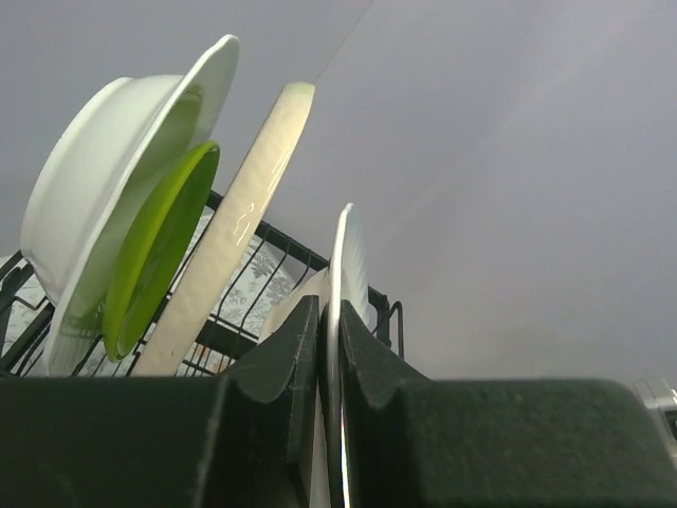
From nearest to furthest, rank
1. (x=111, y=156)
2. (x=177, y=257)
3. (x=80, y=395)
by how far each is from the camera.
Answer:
1. (x=80, y=395)
2. (x=111, y=156)
3. (x=177, y=257)

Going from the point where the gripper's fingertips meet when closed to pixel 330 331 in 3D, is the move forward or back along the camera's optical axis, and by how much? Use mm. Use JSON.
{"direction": "back", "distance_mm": 27}

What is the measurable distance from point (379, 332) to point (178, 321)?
261 mm

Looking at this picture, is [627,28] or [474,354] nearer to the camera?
[627,28]

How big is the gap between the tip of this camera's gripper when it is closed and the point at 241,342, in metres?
0.383

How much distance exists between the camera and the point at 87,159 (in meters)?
0.167

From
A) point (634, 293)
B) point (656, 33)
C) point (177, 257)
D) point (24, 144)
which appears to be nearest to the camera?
point (177, 257)

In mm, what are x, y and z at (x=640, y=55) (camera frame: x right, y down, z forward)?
(323, -210, 426)

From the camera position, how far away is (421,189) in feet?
1.944

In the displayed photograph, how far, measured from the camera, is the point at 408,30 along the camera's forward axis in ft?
1.778

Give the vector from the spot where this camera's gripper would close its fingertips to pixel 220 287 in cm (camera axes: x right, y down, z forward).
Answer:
(-4.1, -0.7, 0.9)

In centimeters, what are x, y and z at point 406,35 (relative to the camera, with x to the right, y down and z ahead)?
(10.1, -29.5, 54.6)

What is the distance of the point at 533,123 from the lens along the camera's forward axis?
0.496 meters

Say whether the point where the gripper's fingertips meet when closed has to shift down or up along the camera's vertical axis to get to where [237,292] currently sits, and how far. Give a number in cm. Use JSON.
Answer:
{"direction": "down", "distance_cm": 3.5}

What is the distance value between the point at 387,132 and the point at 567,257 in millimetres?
291

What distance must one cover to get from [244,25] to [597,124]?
40.6cm

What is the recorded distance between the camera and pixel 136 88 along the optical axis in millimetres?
190

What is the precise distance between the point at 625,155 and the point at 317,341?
487 millimetres

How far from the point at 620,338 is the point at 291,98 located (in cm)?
52.1

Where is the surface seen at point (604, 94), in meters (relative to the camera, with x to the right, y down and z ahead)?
(0.302, -0.180, 0.451)

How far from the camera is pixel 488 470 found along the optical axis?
0.029 metres

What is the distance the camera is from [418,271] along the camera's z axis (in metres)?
0.628

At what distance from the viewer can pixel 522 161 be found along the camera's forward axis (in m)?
0.514

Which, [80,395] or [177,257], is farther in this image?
[177,257]

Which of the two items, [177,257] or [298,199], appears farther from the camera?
[298,199]

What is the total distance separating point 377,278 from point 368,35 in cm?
35.7

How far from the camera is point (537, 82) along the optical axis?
48.2cm
